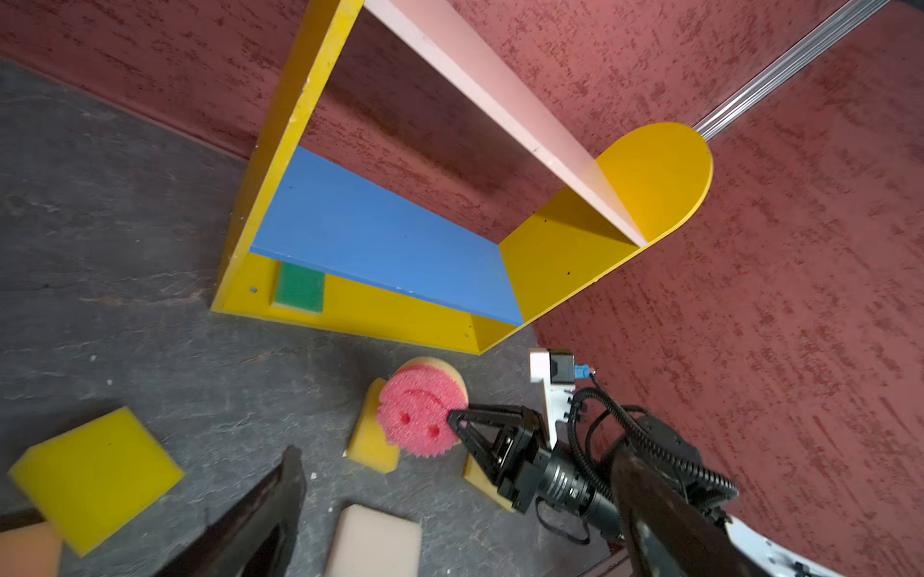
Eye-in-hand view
Prompt: camera frame: the location of the round pink-backed sponge at pixel (x=425, y=389) relative to the yellow sponge at pixel (x=94, y=475), as left/right, up/down, forward/back distances?
Response: 10.4 in right, 1.6 in up, 3.3 in forward

Prompt: Is the round pink-backed sponge at pixel (x=425, y=389) too big across to fit between gripper fingers set to 4 in?
Response: No

